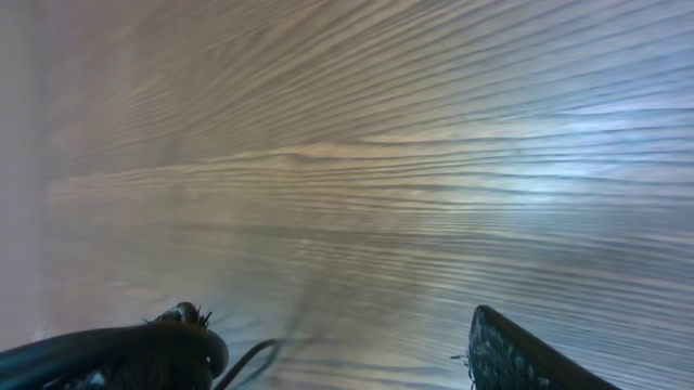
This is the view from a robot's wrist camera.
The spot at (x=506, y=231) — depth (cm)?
21.4
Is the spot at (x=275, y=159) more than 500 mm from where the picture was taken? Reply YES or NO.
NO
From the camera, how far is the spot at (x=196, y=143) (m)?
0.403
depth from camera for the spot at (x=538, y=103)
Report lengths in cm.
20.4
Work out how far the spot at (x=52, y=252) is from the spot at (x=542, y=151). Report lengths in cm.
87.2
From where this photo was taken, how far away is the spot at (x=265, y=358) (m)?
0.339
